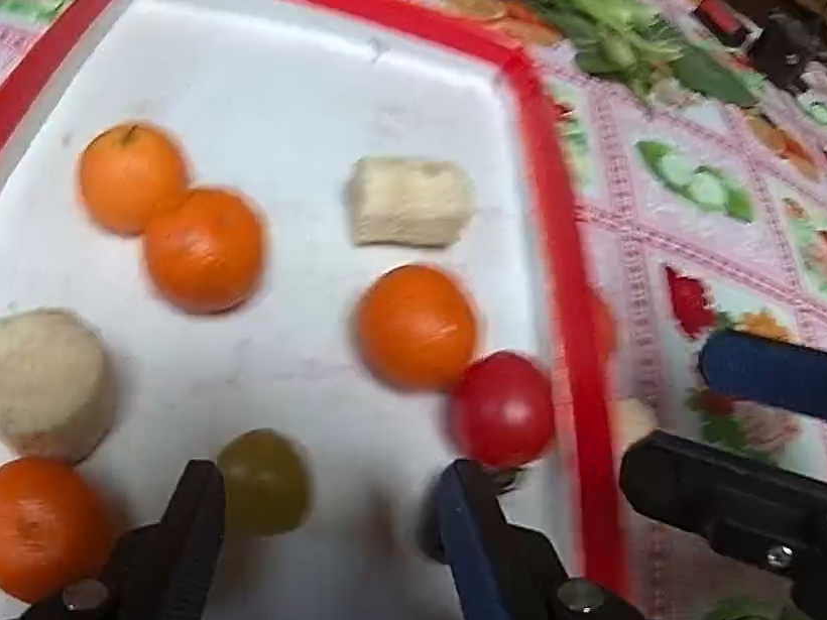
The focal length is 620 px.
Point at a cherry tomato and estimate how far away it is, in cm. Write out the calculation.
Pixel: (502, 419)
Edge pixels: (501, 351), (501, 467)
Size in pixels = 467 − 351 = 116 px
Actual size ≈ 3.2 cm
Depth = focal length × actual size / size in pixels = 620 × 3.2 / 116 = 17.1 cm
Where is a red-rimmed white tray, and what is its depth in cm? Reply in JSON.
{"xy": [278, 78], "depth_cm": 25.6}
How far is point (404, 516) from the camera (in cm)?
16.1
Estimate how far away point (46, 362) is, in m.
0.130
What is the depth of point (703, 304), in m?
0.241
